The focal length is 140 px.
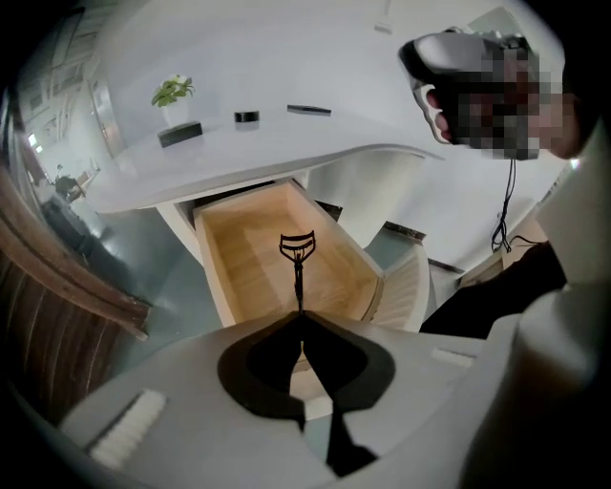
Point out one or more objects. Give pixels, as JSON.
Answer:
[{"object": "potted flower", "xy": [170, 93]}, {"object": "black eyelash curler", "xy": [297, 249]}, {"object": "open wooden drawer", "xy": [250, 272]}]

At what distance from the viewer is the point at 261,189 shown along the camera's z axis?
0.302 m

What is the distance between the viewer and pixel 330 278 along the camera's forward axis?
0.307 m

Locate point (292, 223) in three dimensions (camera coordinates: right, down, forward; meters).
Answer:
(-0.027, -0.048, 0.364)

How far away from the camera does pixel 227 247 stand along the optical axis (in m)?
0.305

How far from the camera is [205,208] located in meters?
0.256

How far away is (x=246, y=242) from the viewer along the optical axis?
0.320 meters

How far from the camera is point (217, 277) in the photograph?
18.9 centimetres

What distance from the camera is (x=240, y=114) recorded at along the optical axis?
0.652ft

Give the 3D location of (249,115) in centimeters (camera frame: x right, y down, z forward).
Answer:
(-9.9, -23.6, 20.5)

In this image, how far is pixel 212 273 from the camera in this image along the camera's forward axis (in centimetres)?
18.9

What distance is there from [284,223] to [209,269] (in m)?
0.212
